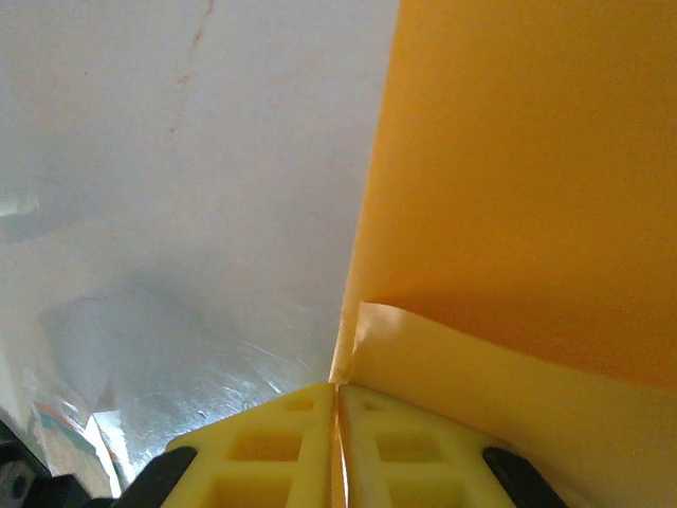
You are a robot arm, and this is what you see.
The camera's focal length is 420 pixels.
The point at (73, 275) has a depth from the camera of 160 mm.
Comparing the point at (478, 454) and the point at (108, 36), the smaller distance from the camera belongs to the point at (478, 454).
The point at (353, 202) is at a depth of 72 mm.
The point at (201, 455) sits 62 mm from the camera.
